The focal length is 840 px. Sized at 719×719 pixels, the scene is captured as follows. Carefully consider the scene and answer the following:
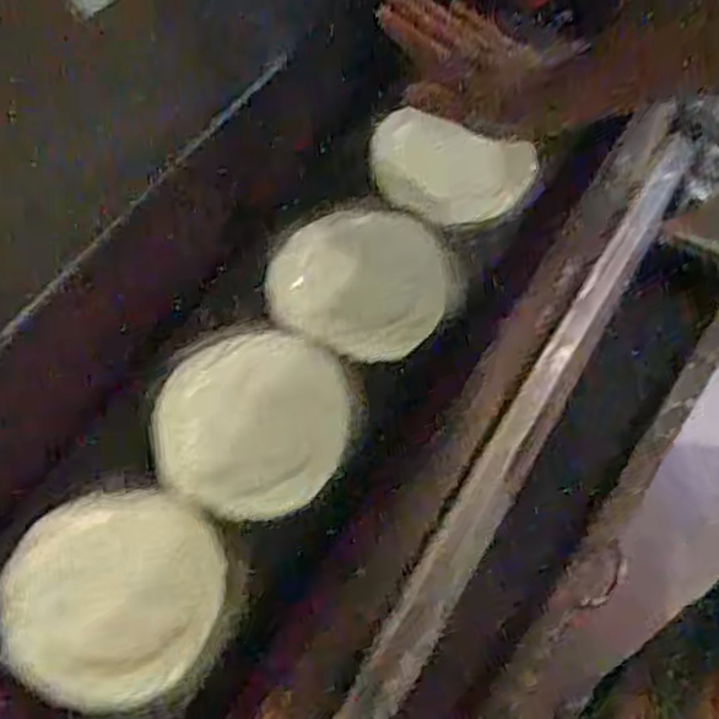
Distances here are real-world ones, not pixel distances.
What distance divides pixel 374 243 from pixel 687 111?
43.9 centimetres

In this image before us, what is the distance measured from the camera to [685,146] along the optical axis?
0.940 m

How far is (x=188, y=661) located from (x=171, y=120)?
0.344 m

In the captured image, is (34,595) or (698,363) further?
(698,363)

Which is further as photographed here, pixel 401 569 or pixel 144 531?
pixel 401 569

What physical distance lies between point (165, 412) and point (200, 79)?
223 mm

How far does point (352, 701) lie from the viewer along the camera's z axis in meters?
0.642

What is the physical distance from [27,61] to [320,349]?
28.0 centimetres

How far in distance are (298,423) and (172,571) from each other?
141 mm

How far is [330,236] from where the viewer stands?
2.243ft

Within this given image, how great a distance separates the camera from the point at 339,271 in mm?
666

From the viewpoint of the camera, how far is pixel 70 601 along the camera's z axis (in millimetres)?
516

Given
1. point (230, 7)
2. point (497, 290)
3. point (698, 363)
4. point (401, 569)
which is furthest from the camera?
point (698, 363)

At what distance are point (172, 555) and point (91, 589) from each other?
5.4 centimetres

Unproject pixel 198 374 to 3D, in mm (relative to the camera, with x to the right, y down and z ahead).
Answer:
(-117, 11, 606)

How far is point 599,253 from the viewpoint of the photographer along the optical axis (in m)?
0.861

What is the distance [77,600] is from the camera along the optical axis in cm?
51.8

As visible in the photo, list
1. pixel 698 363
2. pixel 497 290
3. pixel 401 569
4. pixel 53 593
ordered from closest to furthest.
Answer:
pixel 53 593 < pixel 401 569 < pixel 497 290 < pixel 698 363

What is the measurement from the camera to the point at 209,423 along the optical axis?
598mm

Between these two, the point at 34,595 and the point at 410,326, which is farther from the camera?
the point at 410,326

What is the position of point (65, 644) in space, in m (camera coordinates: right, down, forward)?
(-0.179, 0.174, 0.501)

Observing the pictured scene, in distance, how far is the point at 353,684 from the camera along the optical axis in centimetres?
64.0

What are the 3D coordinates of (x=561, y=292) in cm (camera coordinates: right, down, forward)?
(19.4, -6.4, 81.7)
